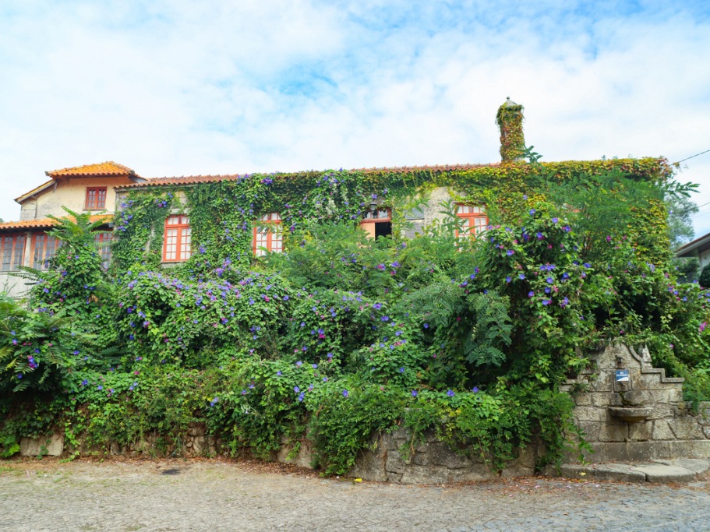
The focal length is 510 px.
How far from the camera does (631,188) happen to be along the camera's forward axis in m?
8.17

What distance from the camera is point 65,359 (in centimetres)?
832

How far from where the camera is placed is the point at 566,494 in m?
5.66

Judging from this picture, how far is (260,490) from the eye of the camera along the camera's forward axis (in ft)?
20.6

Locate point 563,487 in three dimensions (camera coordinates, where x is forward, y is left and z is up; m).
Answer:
(5.90, -2.37, -2.52)

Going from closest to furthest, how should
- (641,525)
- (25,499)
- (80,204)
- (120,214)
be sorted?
(641,525), (25,499), (120,214), (80,204)

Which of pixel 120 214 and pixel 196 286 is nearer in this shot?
pixel 196 286

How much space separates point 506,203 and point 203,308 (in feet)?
33.8

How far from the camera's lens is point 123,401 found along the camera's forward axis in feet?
27.9

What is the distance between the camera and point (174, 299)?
391 inches

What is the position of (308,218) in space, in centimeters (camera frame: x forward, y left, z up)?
(1649, 151, 153)

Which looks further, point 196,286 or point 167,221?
point 167,221

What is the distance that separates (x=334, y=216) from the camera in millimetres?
16550

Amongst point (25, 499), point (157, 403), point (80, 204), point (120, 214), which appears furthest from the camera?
point (80, 204)

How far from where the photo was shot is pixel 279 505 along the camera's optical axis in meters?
5.61

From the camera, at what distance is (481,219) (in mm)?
16517

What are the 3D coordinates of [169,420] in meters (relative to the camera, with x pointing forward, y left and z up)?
(8.12, 2.97, -2.47)

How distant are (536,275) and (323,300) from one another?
3943mm

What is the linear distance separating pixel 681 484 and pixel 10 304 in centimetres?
967

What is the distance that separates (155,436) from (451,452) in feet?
15.9

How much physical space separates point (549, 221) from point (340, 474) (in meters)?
4.35

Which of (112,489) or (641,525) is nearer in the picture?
(641,525)

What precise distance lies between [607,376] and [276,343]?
571 centimetres
